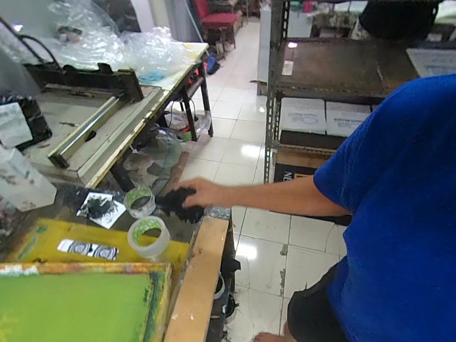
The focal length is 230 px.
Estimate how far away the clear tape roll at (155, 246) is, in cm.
62.1
